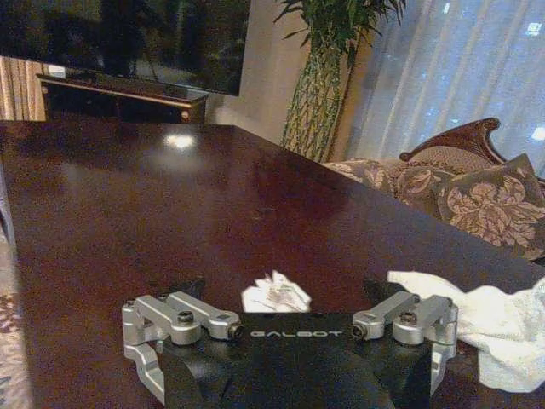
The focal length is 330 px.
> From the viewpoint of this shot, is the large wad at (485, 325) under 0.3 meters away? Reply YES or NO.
YES
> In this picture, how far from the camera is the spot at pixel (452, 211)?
1.24 meters
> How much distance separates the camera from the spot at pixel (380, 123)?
2.55 meters
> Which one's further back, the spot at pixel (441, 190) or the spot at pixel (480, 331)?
The spot at pixel (441, 190)
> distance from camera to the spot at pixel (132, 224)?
0.31 meters
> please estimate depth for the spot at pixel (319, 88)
2.06 meters
